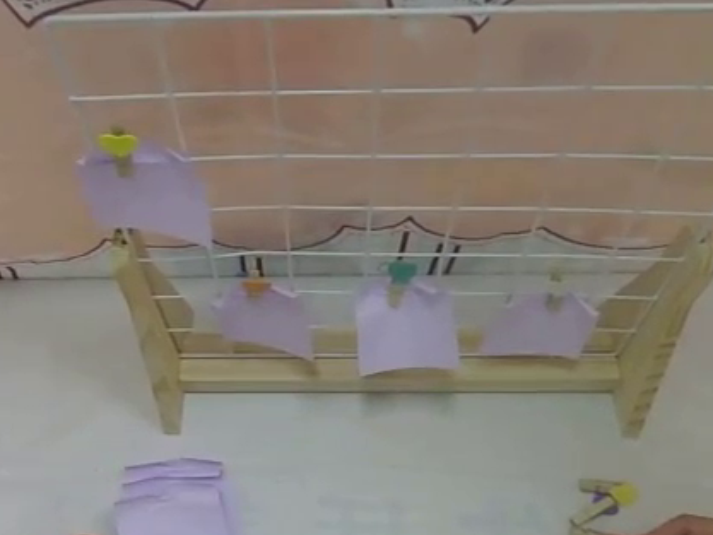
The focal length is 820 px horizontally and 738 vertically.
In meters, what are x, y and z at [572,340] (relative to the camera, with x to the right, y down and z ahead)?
(0.152, 0.058, 0.595)

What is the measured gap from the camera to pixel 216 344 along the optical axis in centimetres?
63.9

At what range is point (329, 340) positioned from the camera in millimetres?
580

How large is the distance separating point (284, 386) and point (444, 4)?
338 mm

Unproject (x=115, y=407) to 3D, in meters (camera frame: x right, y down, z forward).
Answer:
(-0.194, 0.124, 0.639)

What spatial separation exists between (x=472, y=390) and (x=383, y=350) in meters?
0.11

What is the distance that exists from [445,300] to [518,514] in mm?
186

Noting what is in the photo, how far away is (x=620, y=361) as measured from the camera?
637 mm

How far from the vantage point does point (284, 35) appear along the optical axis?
44.8cm

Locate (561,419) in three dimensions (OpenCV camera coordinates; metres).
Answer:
(0.159, 0.131, 0.650)

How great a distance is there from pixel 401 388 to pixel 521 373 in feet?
0.30

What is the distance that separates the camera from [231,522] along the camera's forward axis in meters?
0.58

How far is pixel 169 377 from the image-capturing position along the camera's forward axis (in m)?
0.60

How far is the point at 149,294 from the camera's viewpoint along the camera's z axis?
554 mm

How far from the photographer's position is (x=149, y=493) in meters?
0.58

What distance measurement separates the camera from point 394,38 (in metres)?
0.46

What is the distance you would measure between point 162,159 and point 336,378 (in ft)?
0.88
